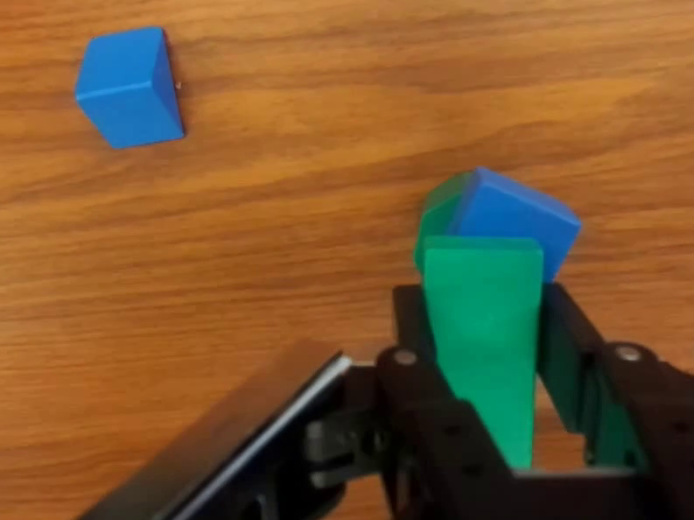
Q: Out of the blue wedge at pixel <130, 89> and the top green block at pixel <487, 334>, which one is the farther away?
A) the blue wedge
B) the top green block
A: A)
Q: How wide should I open the fingers to get around the blue wedge at pixel <130, 89>?
A) 3.4cm
B) 13.6cm
C) 6.8cm
D) 1.7cm
A: A)
Q: depth of the blue block at pixel <515, 218>
A) 5.2cm
B) 9.6cm
C) 17.5cm
D) 2.9cm
A: C)
